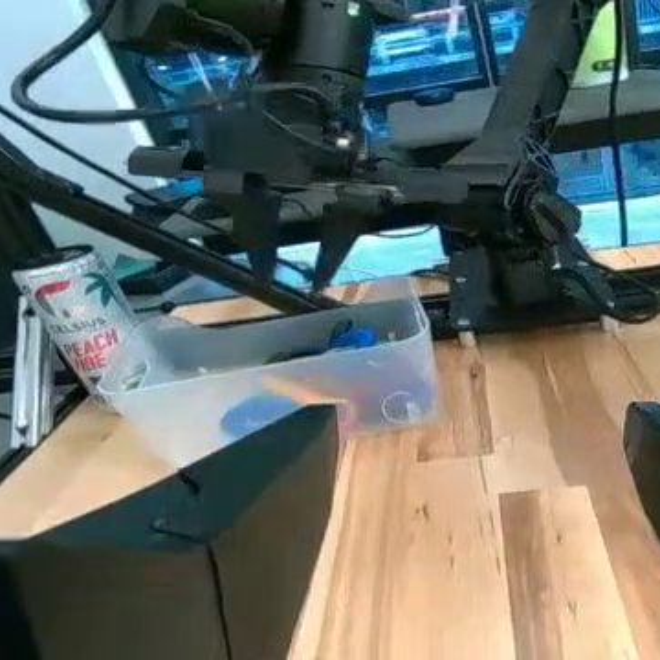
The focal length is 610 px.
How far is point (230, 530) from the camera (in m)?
0.062
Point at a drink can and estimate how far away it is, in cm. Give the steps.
Location: (65, 281)
Edge pixels: (50, 337), (121, 292)
Size in pixels = sqrt((121 - 50)^2 + (337 - 292)^2) = 84 px
Actual size ≈ 6.7 cm
Distance = focal length * actual size / size in pixels = 610 * 6.7 / 84 = 48.7 cm
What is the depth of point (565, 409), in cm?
40.5
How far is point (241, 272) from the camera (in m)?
0.508
